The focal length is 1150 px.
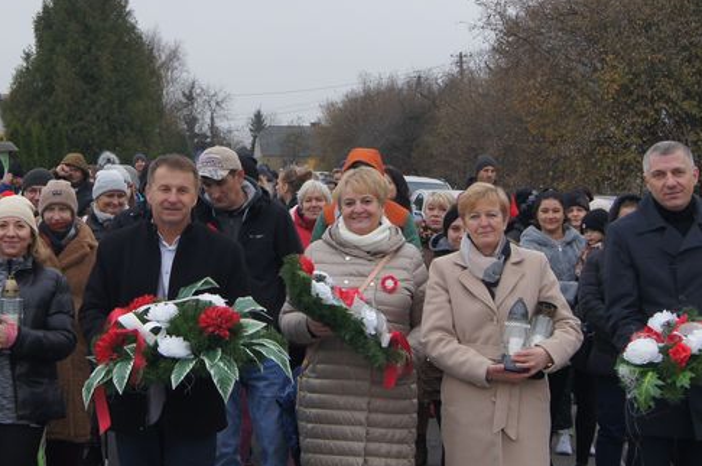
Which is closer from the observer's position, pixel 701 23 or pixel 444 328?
pixel 444 328

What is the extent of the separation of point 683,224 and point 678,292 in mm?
333

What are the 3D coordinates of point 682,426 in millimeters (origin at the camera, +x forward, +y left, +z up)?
(5616, -1513, -881)

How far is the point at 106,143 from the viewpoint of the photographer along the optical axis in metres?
54.9

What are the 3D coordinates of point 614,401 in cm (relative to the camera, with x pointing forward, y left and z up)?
(833, -180, -115)

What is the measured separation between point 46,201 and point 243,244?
4.16 ft

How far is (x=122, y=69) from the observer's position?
55360mm

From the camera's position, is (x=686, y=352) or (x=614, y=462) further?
(x=614, y=462)

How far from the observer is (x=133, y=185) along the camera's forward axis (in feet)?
31.9

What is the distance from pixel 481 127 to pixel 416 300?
109 feet

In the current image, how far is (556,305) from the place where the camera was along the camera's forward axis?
18.1ft

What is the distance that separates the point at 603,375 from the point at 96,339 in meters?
4.25

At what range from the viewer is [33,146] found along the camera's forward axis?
44156 mm

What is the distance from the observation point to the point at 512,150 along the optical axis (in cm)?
3487

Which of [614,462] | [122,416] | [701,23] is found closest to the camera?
[122,416]

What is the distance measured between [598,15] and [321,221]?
17.0 metres

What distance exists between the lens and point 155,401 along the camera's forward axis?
5.01m

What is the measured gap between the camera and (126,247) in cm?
528

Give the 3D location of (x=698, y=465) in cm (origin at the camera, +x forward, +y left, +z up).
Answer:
(572, -161, -107)

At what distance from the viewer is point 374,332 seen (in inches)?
211

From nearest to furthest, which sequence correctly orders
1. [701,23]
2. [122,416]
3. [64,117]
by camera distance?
[122,416] → [701,23] → [64,117]

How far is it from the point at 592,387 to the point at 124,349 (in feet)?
16.6
